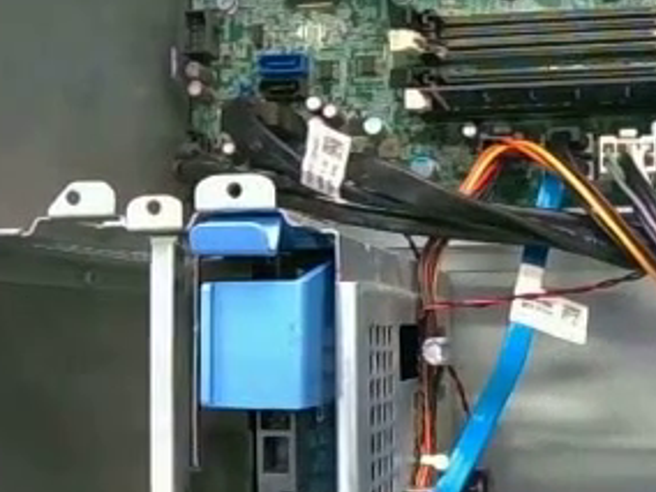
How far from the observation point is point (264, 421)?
195 mm

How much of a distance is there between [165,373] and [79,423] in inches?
3.74

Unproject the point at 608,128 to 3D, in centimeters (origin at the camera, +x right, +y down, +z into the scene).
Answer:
(9.5, -4.0, 30.5)

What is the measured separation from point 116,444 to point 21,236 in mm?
105

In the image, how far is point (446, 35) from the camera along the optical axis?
322 millimetres

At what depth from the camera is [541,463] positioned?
326mm

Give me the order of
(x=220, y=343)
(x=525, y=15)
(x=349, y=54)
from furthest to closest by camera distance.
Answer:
(x=349, y=54)
(x=525, y=15)
(x=220, y=343)

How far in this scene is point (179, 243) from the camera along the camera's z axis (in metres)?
0.205

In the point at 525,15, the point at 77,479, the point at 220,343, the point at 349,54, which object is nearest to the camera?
the point at 220,343

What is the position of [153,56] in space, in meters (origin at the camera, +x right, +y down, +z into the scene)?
(-0.058, -0.064, 0.333)

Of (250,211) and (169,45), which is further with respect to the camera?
(169,45)

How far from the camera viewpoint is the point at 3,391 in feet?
0.819

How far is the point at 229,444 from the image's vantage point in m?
0.196

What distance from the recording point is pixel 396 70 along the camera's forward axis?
31.9 centimetres

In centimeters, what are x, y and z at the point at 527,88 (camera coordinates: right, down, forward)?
(6.6, -5.2, 30.0)

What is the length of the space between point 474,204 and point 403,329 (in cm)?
4.2

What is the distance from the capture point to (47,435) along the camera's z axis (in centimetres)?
26.5

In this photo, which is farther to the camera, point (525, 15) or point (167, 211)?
point (525, 15)

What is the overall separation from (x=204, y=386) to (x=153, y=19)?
180 mm

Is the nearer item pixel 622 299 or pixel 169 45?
pixel 622 299

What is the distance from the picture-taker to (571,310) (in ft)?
0.890

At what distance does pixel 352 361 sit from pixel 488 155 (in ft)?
0.374

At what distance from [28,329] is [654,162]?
0.192 m
